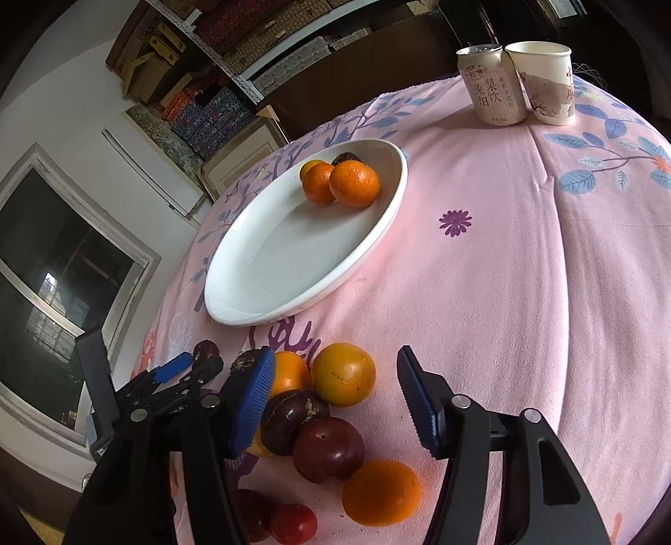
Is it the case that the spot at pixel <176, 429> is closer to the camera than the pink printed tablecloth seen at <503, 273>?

yes

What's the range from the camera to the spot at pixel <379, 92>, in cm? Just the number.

81.9

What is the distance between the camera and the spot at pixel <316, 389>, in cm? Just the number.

13.7

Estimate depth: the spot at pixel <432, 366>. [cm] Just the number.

13.3

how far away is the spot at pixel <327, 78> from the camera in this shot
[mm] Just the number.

815

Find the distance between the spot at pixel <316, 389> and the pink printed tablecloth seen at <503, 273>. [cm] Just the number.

13.0

